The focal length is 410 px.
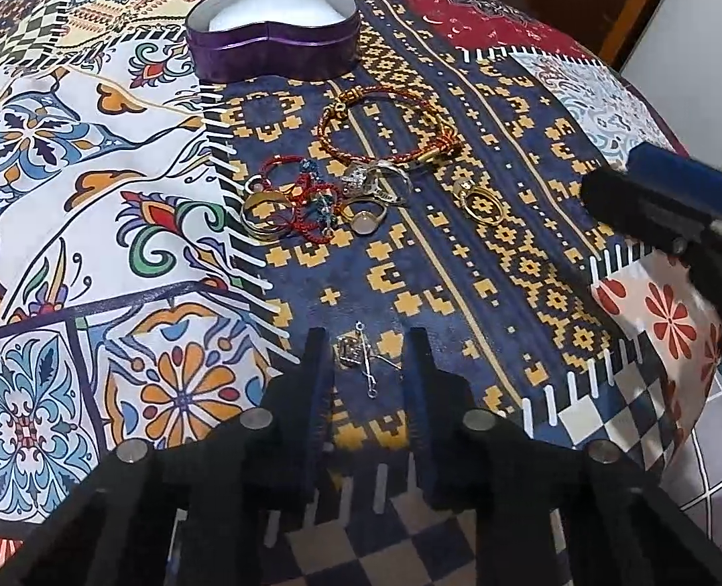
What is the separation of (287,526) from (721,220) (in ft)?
0.47

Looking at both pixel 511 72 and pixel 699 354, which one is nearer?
pixel 699 354

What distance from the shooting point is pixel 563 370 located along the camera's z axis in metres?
0.13

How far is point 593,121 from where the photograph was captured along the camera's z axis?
20.2cm

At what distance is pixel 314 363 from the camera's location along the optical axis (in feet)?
0.34

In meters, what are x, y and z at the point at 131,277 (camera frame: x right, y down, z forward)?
(-0.072, -0.003, 0.115)

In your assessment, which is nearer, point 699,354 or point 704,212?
point 704,212

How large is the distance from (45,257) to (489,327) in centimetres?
15.4

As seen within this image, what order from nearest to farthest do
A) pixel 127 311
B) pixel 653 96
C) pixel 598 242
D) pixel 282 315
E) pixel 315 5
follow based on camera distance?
pixel 127 311 < pixel 282 315 < pixel 598 242 < pixel 315 5 < pixel 653 96

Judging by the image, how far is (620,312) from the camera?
0.15m

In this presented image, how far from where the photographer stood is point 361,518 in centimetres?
9.8

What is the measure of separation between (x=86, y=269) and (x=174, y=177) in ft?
0.21

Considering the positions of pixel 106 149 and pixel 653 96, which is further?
pixel 653 96

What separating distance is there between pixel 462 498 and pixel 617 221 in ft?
0.33

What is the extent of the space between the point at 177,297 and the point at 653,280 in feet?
0.66

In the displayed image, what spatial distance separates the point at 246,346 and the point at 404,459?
5.6 cm

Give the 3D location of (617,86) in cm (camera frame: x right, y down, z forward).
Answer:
(20.5, -15.8, 25.1)

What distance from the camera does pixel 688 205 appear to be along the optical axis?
0.09 m

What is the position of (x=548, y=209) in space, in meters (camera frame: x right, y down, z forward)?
(0.086, -0.036, 0.173)

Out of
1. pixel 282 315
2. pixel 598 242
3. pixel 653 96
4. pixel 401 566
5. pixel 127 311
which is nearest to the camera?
pixel 401 566

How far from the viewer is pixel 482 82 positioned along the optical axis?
0.676ft

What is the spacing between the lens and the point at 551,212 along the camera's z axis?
171 mm

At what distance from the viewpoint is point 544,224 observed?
16.7 cm
